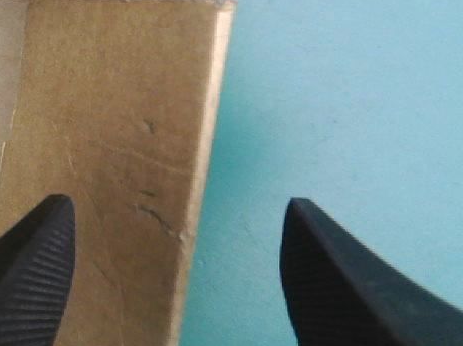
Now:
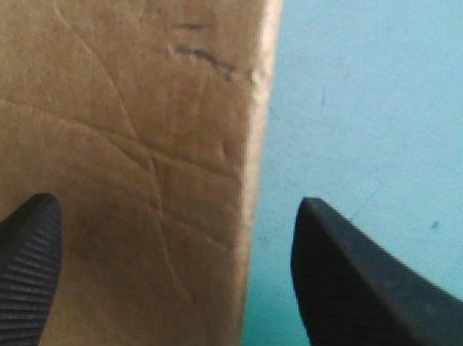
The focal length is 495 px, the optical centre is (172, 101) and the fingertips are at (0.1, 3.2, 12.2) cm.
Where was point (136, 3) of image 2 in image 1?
[118, 169]
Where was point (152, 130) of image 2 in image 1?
[121, 260]
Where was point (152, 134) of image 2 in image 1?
[120, 263]
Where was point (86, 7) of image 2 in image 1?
[89, 165]
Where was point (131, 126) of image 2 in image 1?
[108, 255]
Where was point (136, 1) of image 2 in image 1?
[118, 168]
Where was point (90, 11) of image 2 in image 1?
[91, 168]
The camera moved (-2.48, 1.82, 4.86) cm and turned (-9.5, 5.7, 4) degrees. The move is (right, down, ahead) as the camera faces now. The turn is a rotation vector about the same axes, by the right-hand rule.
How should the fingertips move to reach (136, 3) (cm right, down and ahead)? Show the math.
Match in image 1: (118, 169)
Lens distortion: small
Corrected for the turn = (118, 169) rotated by (9.5, -5.7, -4) degrees = (70, 92)
Disparity in y = 92 - 3 = 89 px
Pixels from centre = 92 - 101 = -9 px
Depth = (focal length * move down - pixels from centre * move ahead) / disparity = (495 * 1.82 - (-9) * 4.86) / 89 = (900.9 - (-43.74)) / 89 = 944.64 / 89 = 10.6 cm
Right of the camera = (x - centre x) * depth / focal length = (136 - 172) * 10.6 / 495 = -0.8 cm
Down from the camera = (y - centre y) * depth / focal length = (3 - 101) * 10.6 / 495 = -2.1 cm
Offset = (right, down, depth) - fingertips = (-0.8, -2.1, 10.6) - (0.1, 3.2, 12.2) = (-0.9, -5.3, -1.6) cm
Between the fingers? no
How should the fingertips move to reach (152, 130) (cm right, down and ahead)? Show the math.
Match in image 1: (121, 260)
Lens distortion: small
Corrected for the turn = (121, 260) rotated by (9.5, -5.7, -4) degrees = (82, 180)
Disparity in x = 82 - 152 = -70 px
Pixels from centre = 82 - 172 = -90 px
Depth = (focal length * move right - pixels from centre * move ahead) / disparity = (495 * (-2.48) - (-90) * 4.86) / (-70) = (-1227.6 - (-437.4)) / (-70) = -790.2 / (-70) = 11.3 cm
Right of the camera = (x - centre x) * depth / focal length = (152 - 172) * 11.3 / 495 = -0.5 cm
Down from the camera = (y - centre y) * depth / focal length = (130 - 101) * 11.3 / 495 = 0.7 cm
Offset = (right, down, depth) - fingertips = (-0.5, 0.7, 11.3) - (0.1, 3.2, 12.2) = (-0.6, -2.5, -0.9) cm
Between the fingers? no
